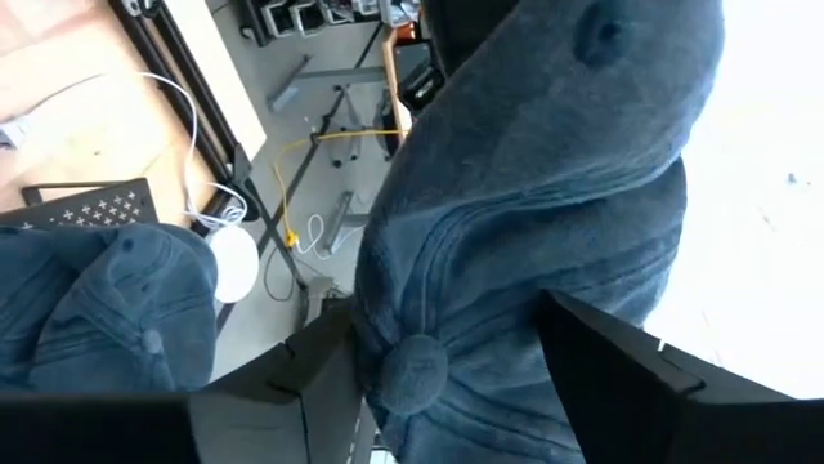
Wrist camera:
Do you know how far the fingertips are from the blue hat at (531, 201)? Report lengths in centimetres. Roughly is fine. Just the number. 3
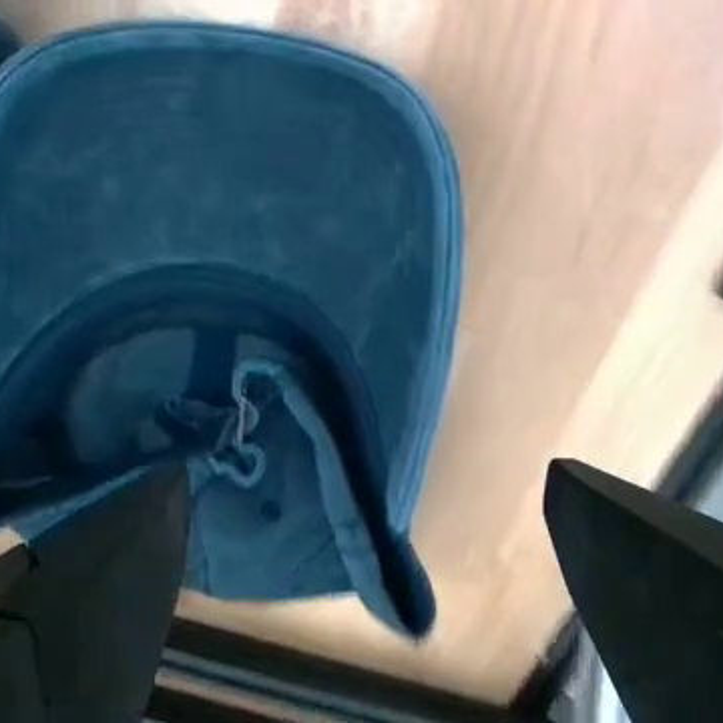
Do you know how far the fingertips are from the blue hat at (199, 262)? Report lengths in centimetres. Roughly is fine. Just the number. 12
